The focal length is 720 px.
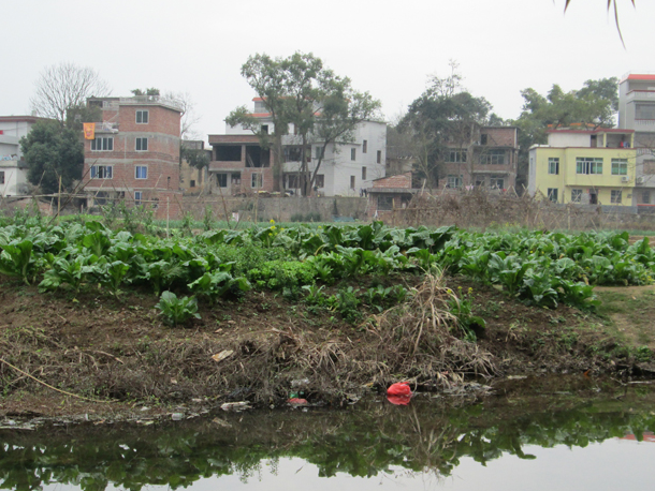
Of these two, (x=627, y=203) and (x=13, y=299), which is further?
(x=627, y=203)

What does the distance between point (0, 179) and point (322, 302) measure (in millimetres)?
63287

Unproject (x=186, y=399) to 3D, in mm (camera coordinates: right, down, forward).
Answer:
(-1376, 1503, 7050)

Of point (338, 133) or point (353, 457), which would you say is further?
point (338, 133)

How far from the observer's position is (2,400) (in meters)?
6.73

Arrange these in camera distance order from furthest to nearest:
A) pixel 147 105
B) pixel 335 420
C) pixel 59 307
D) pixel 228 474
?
pixel 147 105 → pixel 59 307 → pixel 335 420 → pixel 228 474

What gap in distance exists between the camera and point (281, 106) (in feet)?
187

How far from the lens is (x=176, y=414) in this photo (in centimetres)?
667

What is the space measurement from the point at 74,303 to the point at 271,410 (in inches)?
109

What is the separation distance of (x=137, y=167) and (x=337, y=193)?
16.4m

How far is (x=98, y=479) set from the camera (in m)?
5.19

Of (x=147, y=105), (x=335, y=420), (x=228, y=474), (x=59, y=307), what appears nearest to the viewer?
(x=228, y=474)

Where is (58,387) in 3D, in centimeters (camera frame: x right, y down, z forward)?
(-259, 137, 700)

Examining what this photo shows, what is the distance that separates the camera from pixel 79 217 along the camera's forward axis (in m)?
16.3

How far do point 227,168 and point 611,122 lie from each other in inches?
1490

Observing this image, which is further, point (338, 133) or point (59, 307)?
point (338, 133)

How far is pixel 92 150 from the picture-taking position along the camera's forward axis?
58.2 meters

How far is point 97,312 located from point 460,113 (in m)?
56.1

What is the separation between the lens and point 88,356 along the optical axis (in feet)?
24.1

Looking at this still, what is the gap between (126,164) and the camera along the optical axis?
58.2m

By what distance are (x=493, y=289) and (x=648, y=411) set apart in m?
3.03

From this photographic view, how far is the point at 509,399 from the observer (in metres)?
7.57

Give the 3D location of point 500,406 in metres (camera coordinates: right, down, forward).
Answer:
(1.77, 1.65, 7.28)
